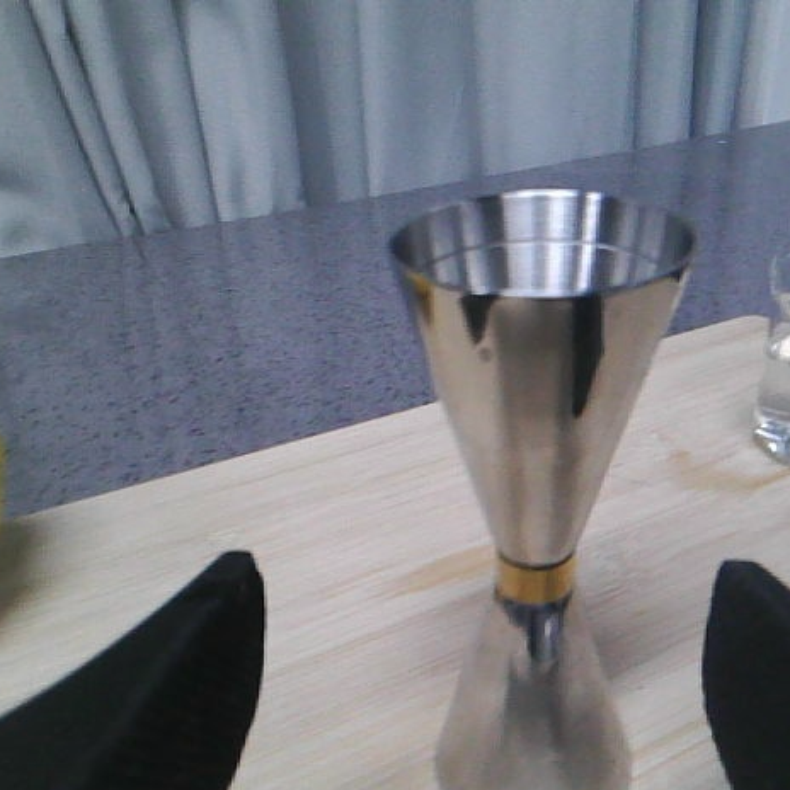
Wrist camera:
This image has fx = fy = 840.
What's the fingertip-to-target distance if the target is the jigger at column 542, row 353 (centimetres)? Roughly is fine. 4
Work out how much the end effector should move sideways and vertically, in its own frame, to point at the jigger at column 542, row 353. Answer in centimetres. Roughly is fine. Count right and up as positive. 1, 4
